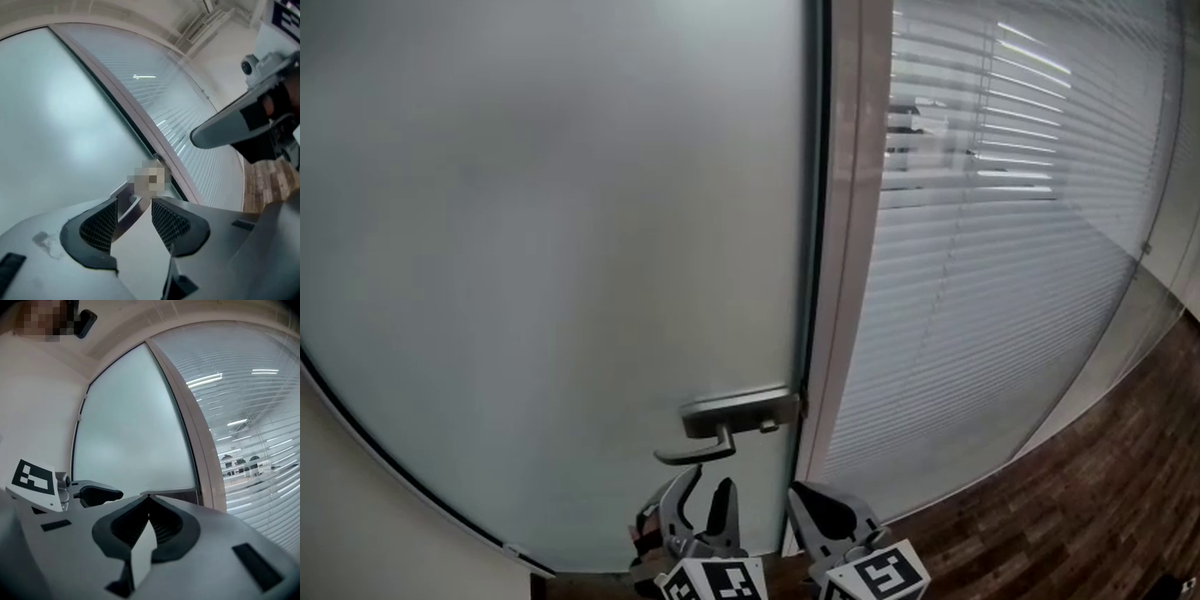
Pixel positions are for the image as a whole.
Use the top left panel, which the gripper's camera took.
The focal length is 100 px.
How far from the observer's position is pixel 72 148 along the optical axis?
0.525ft

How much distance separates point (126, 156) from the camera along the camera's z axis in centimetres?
22.8

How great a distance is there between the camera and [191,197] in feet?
0.953

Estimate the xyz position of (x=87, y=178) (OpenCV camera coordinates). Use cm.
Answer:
(-12.3, 5.8, 16.3)

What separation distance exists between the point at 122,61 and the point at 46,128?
17.05 inches

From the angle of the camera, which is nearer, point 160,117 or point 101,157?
point 101,157

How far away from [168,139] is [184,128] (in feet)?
0.455

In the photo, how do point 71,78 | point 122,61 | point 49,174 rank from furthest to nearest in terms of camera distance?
point 122,61 > point 71,78 > point 49,174

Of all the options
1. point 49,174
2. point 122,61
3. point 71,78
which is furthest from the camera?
point 122,61

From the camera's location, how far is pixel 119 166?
0.696ft

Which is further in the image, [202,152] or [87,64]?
[202,152]

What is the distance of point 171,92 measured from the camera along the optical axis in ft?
1.557

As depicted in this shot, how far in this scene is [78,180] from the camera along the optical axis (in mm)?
152

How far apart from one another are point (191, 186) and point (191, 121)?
0.336 meters

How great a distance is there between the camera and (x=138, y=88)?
32.7cm

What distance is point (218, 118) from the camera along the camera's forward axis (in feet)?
0.260

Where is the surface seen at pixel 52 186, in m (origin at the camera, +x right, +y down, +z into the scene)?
(-0.177, 0.069, 0.118)

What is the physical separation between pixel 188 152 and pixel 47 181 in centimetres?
42.9

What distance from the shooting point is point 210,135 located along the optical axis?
0.298 feet

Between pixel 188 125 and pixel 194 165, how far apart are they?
0.643 ft

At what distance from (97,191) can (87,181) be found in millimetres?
30

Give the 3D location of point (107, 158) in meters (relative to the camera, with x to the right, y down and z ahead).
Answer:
(-0.093, 0.020, 0.200)

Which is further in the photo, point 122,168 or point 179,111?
point 179,111
